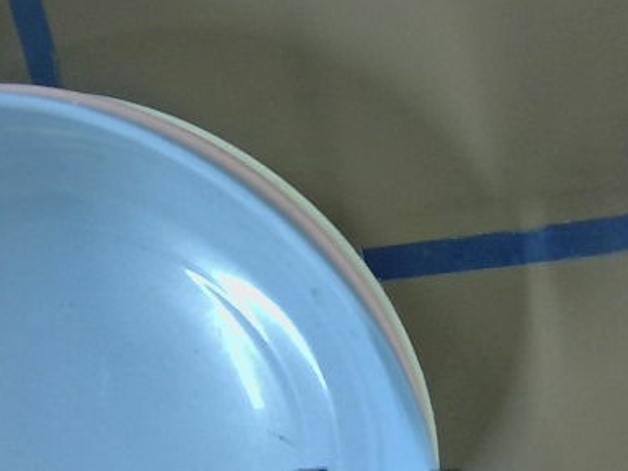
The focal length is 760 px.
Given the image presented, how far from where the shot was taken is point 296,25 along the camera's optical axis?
0.649ft

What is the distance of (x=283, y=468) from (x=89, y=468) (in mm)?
64

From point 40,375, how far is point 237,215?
0.092m

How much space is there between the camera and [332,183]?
20.7cm

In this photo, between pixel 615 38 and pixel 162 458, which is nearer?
pixel 615 38

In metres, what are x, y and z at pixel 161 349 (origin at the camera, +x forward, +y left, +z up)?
(0.219, 0.044, -0.033)

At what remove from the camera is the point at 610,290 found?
199 millimetres

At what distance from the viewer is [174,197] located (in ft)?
0.633

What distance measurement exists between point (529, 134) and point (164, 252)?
10.1cm

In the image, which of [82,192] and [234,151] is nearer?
[234,151]

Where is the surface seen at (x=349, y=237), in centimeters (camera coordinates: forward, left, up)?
(21.1, -1.0, -0.1)

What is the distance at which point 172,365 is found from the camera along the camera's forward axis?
22.0cm

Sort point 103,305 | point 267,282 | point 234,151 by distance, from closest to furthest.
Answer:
point 234,151, point 267,282, point 103,305

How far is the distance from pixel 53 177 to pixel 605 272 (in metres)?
0.146

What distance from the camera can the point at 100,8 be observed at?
0.684 feet

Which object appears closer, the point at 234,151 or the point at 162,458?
the point at 234,151

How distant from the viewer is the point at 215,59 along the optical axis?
0.205m

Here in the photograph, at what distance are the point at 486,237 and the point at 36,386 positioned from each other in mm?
142

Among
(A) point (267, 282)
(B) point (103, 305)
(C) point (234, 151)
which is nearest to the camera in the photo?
(C) point (234, 151)

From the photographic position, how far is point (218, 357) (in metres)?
0.215

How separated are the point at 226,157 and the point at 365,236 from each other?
5.5cm

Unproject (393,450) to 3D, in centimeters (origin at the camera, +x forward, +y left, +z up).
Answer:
(19.8, -2.1, -5.6)

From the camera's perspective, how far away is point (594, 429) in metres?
0.211
